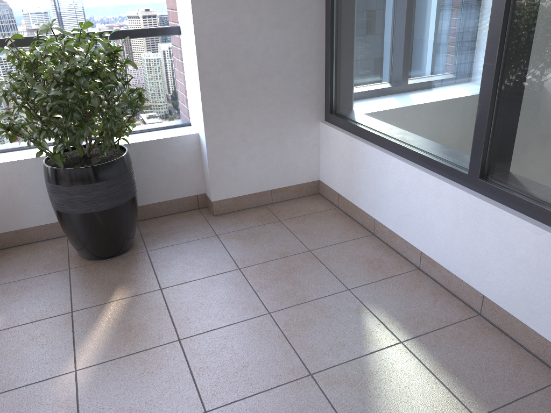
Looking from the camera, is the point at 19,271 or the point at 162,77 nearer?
the point at 19,271

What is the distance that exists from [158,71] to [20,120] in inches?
34.5

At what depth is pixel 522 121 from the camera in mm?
1713

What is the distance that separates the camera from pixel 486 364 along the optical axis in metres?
1.76

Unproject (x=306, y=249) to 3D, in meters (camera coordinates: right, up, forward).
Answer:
(0.17, -0.23, 2.57)

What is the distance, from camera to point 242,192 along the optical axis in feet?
9.87

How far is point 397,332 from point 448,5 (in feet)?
4.39

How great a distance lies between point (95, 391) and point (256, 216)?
148 cm

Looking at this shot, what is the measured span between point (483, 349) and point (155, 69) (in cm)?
229

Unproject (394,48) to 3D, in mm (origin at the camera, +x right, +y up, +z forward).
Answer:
(573, 762, 2296)

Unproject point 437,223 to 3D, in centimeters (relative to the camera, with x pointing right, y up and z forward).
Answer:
(74, -8, 216)

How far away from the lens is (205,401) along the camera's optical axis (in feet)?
5.45

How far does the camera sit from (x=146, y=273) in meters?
2.41

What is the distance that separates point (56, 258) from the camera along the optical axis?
8.50ft

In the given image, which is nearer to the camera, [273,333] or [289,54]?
[273,333]

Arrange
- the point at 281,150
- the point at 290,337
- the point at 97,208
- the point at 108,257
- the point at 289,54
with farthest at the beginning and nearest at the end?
the point at 281,150 → the point at 289,54 → the point at 108,257 → the point at 97,208 → the point at 290,337

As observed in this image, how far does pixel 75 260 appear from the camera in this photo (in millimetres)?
2569

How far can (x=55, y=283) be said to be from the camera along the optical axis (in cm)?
237

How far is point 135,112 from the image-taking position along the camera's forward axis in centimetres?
225

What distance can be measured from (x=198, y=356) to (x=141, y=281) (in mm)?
648

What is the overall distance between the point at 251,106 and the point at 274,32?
0.43m

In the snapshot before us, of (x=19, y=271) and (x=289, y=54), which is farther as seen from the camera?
(x=289, y=54)

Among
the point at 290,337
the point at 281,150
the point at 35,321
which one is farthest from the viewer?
the point at 281,150
